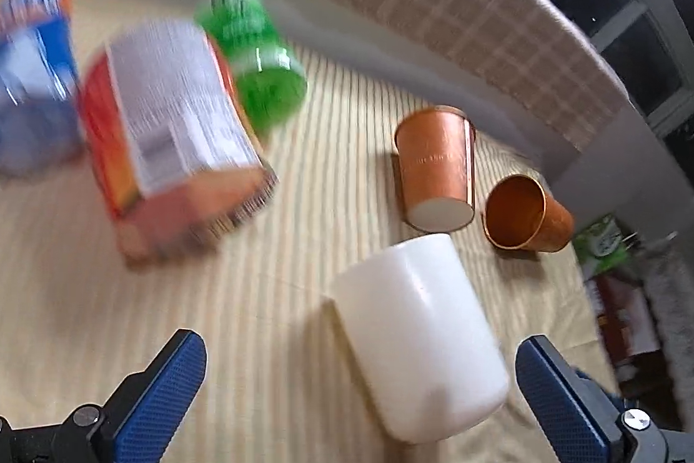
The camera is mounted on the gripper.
When adding a border on one side to centre the orange snack pack, which side gets the border, left or right?
Answer:
left
Treated as a south-up map, would the orange snack pack lie to the north of the white cup?
Answer:
no
If the camera fired its flash, would the orange snack pack catch less of that light than the green bottle at column 270, row 79?
Answer:
no
Which way could the white cup slide in the image and risk hitting the orange snack pack, right or left?
Answer:
left
In which direction, leftward or rightward from the camera, would a sideways sweep of the green bottle at column 270, row 79 bring it into contact with the white cup?
Answer:
rightward
